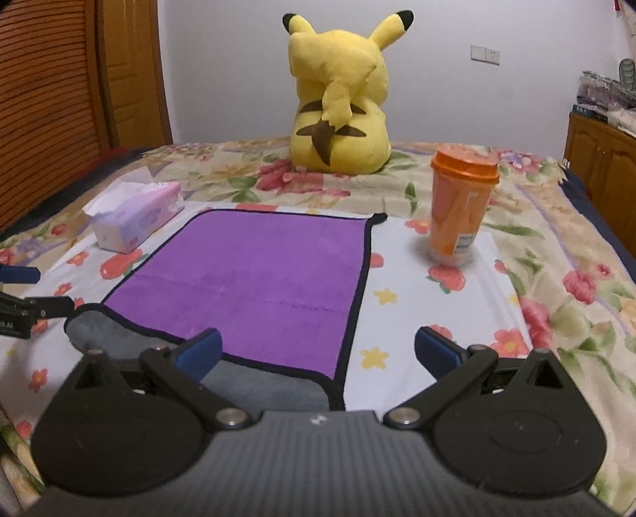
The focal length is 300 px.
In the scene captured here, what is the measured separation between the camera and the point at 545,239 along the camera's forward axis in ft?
1.356

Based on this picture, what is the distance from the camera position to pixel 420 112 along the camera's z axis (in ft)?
4.577

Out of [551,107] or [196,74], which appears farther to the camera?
[196,74]

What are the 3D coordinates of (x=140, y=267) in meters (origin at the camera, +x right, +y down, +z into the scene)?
(-0.245, 0.008, 0.348)

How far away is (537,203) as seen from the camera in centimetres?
53.9

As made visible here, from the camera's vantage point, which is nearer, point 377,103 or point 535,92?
point 377,103

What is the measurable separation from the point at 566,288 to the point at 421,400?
0.416m

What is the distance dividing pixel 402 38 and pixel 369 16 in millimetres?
215

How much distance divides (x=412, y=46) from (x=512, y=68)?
575 millimetres

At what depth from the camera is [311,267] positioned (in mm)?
342

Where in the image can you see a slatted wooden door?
(44, 100)

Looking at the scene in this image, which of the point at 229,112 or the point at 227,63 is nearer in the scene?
the point at 227,63

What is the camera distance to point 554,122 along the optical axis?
115.7cm

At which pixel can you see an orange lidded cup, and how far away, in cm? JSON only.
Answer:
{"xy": [461, 211], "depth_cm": 29.4}

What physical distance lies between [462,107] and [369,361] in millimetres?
1593

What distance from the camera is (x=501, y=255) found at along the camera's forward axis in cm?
37.0

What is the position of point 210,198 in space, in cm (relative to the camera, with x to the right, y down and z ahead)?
(-23.4, -13.4, 58.5)

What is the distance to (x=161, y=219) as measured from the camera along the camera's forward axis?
444 mm

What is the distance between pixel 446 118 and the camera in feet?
4.512
